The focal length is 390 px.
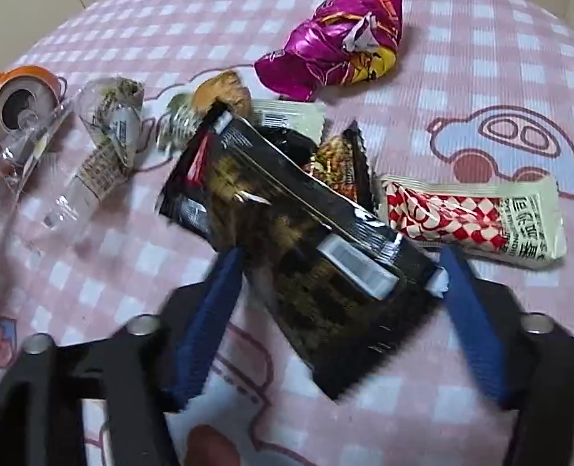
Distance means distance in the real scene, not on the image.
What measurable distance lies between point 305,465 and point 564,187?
0.133 m

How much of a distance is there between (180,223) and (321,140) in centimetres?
6.6

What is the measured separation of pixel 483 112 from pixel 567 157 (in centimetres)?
4.1

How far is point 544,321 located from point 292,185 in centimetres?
8.0

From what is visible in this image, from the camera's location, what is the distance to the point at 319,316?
11.2 centimetres

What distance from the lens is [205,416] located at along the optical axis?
0.119 m

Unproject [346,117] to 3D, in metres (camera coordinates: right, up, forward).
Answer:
(0.025, 0.048, 0.156)

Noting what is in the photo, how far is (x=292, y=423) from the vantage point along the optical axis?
11.2 cm

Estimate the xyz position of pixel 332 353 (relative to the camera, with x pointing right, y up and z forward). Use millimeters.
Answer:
(12, -36, 111)

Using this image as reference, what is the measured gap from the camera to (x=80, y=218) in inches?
5.77

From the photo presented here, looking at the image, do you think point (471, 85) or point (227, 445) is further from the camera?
point (471, 85)

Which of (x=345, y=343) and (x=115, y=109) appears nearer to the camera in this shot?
(x=345, y=343)

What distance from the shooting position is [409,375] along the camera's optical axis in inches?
4.30

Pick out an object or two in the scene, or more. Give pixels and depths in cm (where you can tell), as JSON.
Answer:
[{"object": "crumpled clear plastic bottle", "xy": [101, 148]}, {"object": "red-and-white wrapper", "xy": [476, 220], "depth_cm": 11.4}, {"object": "magenta wrapper", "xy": [345, 42], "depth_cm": 14.3}, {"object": "black snack wrapper", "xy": [314, 254], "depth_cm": 11.2}]

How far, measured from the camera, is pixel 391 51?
0.152 metres

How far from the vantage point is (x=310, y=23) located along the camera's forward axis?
14.7cm

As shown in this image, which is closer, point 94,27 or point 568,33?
point 568,33

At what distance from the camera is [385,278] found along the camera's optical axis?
4.18 inches
